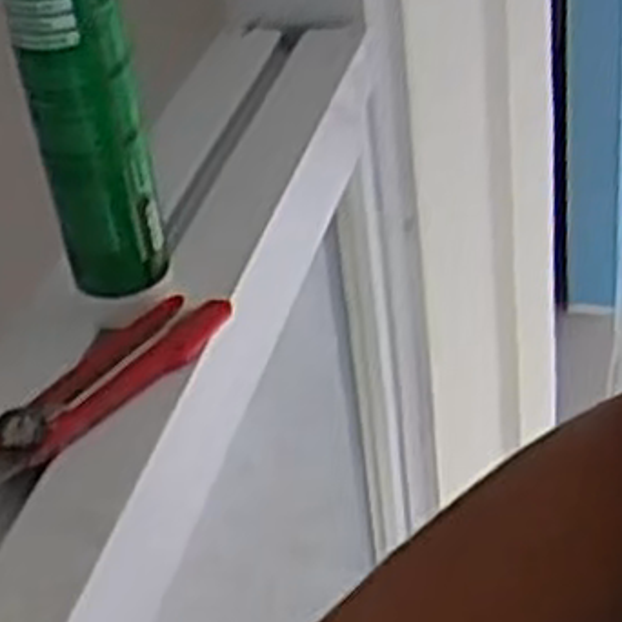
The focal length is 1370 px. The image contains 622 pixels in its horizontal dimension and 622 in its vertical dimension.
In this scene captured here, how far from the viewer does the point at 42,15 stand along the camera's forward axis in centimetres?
56.4

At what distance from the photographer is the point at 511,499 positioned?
0.457 m

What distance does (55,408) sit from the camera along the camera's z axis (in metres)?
0.598

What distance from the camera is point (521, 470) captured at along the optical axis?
1.523 feet

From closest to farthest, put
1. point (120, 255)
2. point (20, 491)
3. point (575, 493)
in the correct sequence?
1. point (575, 493)
2. point (20, 491)
3. point (120, 255)

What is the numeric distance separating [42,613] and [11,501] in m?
0.067

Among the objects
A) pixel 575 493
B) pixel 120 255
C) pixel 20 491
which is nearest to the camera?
pixel 575 493

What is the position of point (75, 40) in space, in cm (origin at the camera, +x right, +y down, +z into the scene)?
(-9.9, -11.3, 57.2)

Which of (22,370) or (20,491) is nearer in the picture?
(20,491)

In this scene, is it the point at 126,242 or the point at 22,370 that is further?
the point at 22,370

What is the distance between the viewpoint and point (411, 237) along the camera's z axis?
103.1 centimetres

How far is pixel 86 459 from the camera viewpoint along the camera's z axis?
59.8 cm

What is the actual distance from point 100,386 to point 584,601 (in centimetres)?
25.8

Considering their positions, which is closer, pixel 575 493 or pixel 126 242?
pixel 575 493

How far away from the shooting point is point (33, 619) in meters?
0.521

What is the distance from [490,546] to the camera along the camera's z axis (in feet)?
1.463

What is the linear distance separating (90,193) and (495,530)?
0.265m

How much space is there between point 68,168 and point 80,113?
0.029 meters

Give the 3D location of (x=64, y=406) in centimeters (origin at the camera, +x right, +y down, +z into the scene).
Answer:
(-10.7, 4.2, 60.0)

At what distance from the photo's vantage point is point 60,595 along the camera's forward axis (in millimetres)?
531

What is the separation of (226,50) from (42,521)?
1.300 feet

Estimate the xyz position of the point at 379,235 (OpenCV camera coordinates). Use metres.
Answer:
(0.050, -0.056, 1.017)

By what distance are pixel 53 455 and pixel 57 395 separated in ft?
0.103
